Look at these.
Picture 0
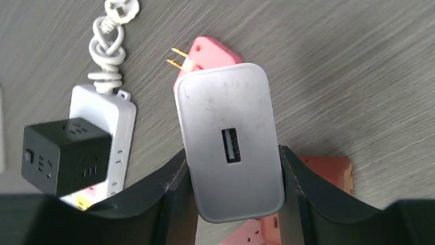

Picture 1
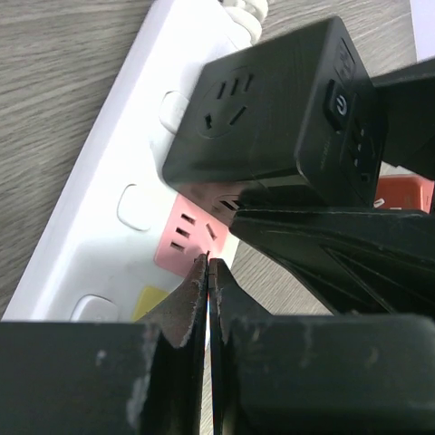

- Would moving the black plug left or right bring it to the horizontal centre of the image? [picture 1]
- left
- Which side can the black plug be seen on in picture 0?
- left
